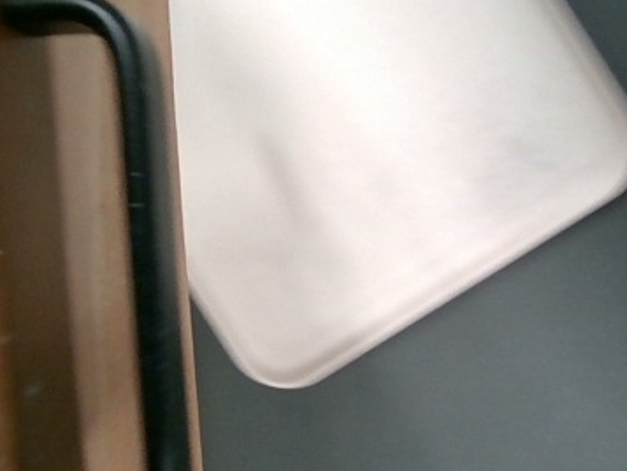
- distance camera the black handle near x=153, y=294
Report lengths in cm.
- Looks like 14.7 cm.
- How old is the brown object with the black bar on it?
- The photo can't show how old it is.
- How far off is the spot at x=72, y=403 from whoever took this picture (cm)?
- Roughly 17.1 cm from the viewpoint.
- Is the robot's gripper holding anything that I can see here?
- No gripper hold is visible
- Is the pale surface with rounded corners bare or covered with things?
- Bare
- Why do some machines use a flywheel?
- A flywheel stores rotational energy, which helps keep the machine's speed steady.
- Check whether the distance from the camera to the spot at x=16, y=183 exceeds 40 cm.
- no
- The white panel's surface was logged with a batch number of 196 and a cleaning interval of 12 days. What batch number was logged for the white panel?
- The white panel's logged batch number is 196.
